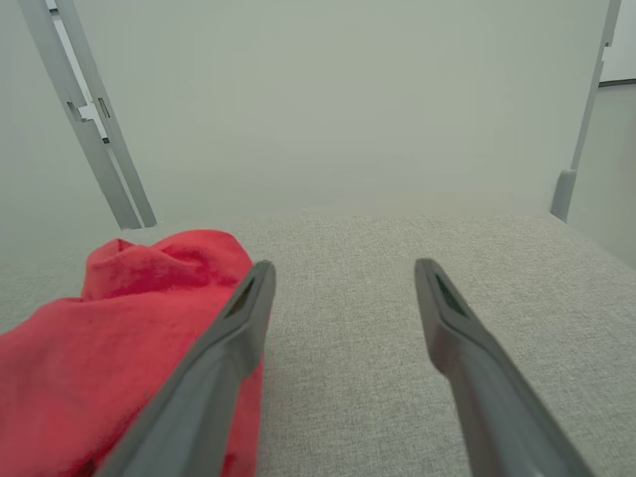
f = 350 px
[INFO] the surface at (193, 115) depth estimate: 68.5 centimetres
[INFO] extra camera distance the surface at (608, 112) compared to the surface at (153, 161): 197.0 centimetres
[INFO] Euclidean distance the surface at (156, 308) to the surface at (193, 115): 62.7 centimetres
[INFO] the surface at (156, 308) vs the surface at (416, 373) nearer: The surface at (156, 308)
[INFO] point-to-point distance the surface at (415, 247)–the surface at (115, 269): 27.3 centimetres
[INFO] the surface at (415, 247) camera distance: 35.2 centimetres
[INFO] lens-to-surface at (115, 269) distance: 15.1 centimetres
